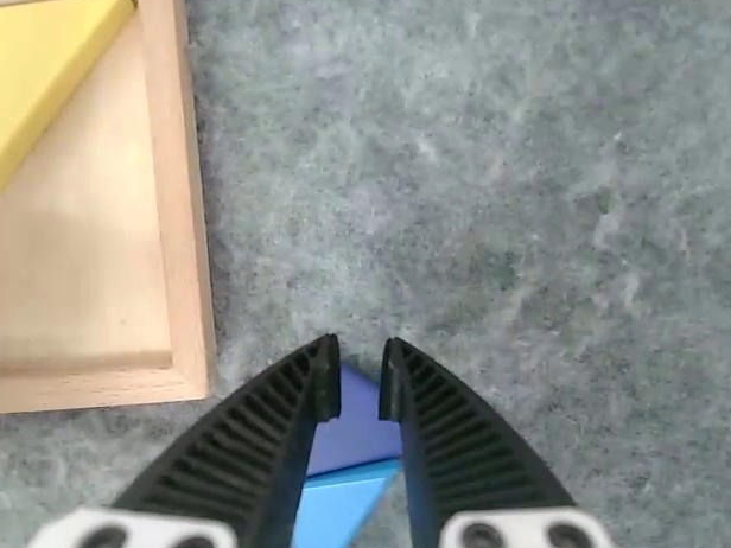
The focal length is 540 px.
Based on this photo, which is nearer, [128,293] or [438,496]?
[438,496]

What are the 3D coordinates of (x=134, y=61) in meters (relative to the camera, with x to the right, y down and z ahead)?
(-0.065, -0.060, 0.152)

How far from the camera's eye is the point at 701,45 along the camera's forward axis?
0.480 ft

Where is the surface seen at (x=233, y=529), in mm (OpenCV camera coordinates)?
(-19, 36, 77)

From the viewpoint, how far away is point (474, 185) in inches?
5.99

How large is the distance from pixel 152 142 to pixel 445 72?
0.08m

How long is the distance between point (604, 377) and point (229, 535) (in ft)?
0.39

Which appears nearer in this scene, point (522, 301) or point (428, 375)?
point (428, 375)

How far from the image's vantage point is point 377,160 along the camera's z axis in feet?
0.50

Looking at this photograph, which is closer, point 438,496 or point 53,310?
point 438,496

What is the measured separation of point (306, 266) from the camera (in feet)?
0.52

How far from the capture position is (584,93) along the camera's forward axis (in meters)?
0.15

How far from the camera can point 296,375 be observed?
116 mm

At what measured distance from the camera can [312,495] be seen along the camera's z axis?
0.16 m

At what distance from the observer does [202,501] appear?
0.266ft

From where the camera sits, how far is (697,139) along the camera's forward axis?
14.8cm

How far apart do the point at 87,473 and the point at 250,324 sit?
2.64 inches

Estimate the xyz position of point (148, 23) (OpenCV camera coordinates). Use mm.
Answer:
(-58, -67, 144)

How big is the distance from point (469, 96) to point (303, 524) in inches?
5.14

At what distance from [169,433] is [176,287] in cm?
4.6

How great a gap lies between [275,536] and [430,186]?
9.9 cm

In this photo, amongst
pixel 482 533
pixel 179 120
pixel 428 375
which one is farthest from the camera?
pixel 179 120

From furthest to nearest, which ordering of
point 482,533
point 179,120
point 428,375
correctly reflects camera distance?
point 179,120
point 428,375
point 482,533
